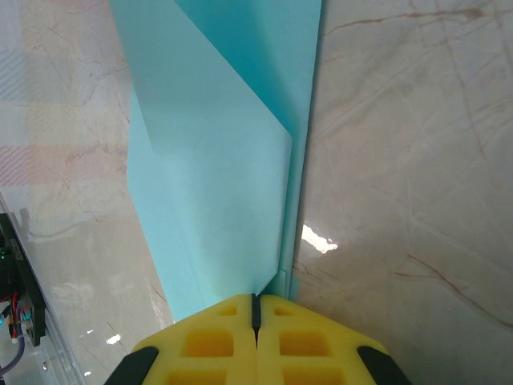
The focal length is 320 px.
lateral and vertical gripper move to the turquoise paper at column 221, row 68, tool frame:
left by 1.1 centimetres and up by 6.4 centimetres
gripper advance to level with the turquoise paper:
3.5 centimetres
